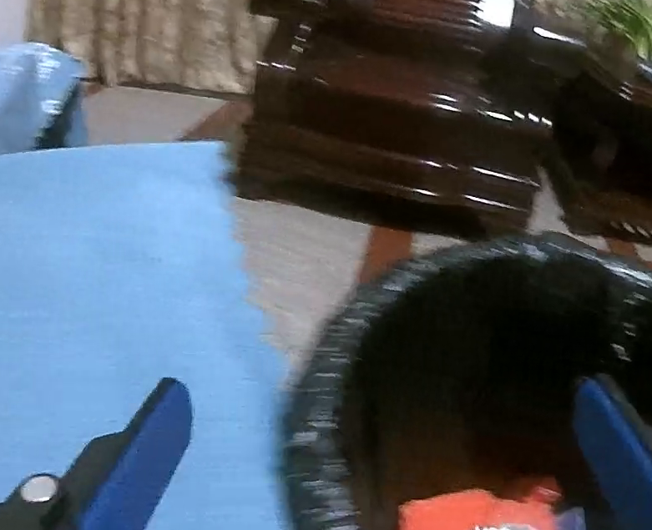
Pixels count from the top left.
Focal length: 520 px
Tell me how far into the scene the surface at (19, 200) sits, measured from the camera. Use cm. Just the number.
37.9
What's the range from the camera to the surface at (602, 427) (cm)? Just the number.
9.3
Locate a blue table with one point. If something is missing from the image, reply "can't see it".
(9, 271)
